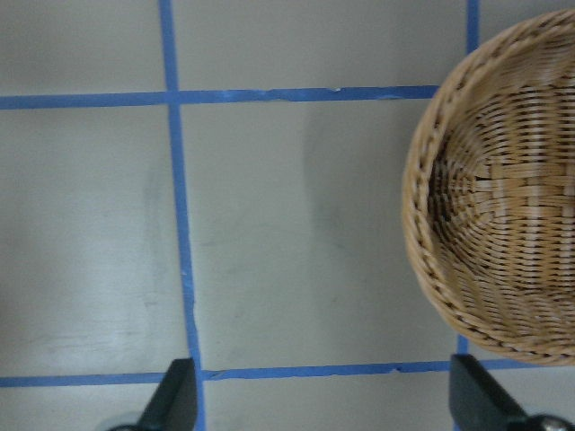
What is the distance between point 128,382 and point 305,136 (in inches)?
10.35

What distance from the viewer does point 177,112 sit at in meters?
0.326

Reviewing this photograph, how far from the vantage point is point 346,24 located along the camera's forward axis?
31.8cm

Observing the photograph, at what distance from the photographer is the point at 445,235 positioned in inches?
13.48

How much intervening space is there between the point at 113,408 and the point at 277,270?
0.194m

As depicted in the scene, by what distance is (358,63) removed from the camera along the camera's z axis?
12.72 inches

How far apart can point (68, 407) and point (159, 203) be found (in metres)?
0.205

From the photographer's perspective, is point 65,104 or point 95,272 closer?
point 65,104

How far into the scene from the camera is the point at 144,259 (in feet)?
1.137

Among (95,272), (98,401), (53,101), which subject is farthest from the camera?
(98,401)

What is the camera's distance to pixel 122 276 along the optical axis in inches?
13.73

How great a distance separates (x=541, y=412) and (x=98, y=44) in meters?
0.495

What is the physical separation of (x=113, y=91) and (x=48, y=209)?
0.110m

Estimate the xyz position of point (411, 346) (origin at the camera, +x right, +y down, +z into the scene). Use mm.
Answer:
(107, 115, 369)

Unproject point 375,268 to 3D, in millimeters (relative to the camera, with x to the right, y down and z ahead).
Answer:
(73, 44, 354)

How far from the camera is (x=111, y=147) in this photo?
0.329 metres

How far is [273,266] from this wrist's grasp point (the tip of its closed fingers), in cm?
19.3

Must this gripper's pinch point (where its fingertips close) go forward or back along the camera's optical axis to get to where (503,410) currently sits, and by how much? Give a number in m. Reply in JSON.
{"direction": "back", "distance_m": 0.051}

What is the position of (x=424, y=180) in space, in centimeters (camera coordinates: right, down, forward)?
(8.8, -2.3, 27.2)

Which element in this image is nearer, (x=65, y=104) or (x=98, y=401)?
(x=65, y=104)

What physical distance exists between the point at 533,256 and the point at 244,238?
24.0 centimetres

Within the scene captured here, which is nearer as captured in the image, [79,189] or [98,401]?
[79,189]

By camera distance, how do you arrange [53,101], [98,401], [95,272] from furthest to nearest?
1. [98,401]
2. [95,272]
3. [53,101]

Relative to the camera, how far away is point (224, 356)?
36.5cm

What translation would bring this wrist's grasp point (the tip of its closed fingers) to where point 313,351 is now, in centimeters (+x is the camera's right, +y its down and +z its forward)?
(0.9, 6.2, 20.7)

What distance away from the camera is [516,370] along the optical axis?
37.6cm

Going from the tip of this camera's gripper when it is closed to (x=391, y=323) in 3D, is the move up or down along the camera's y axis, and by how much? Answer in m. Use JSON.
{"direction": "down", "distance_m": 0.037}
